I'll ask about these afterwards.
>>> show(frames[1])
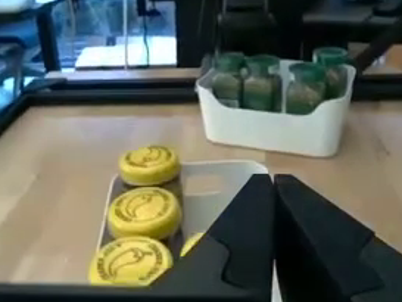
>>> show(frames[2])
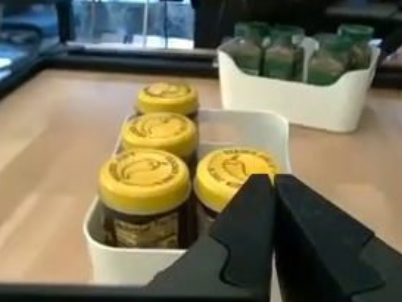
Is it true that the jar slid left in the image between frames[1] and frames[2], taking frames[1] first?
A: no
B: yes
B: yes
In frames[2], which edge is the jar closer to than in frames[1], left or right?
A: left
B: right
A: left
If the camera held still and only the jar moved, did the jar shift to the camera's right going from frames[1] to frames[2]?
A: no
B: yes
A: no
